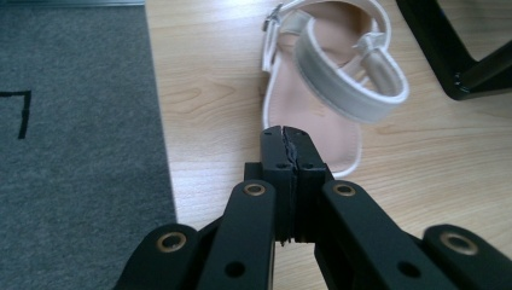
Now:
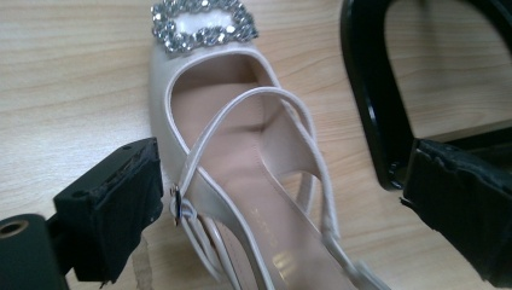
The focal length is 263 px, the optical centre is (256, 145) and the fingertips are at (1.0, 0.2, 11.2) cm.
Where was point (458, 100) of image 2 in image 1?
[501, 40]
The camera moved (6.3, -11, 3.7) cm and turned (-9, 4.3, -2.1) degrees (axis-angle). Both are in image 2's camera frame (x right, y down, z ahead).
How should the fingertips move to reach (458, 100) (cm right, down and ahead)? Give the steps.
Match in image 1: (501, 40)
Lens distortion: small
Corrected for the turn = (501, 40) rotated by (9, -4.3, 2.1) degrees = (487, 7)
Disparity in y = 7 − 100 = -93 px
Pixels from centre = 7 − 145 = -138 px
Depth = (focal length × move down − pixels from centre × move ahead) / disparity = (263 × (-11) − (-138) × 3.7) / (-93) = (-2893 − (-510.6)) / (-93) = -2382.4 / (-93) = 25.6 cm
Right of the camera ≈ 19.9 cm
Down from the camera ≈ -4.4 cm
From the fingertips = (right, down, depth) − fingertips = (19.9, -4.4, 25.6) − (1.0, 0.2, 11.2) = (18.9, -4.6, 14.4) cm
Would the fingertips close on that exact spot? no
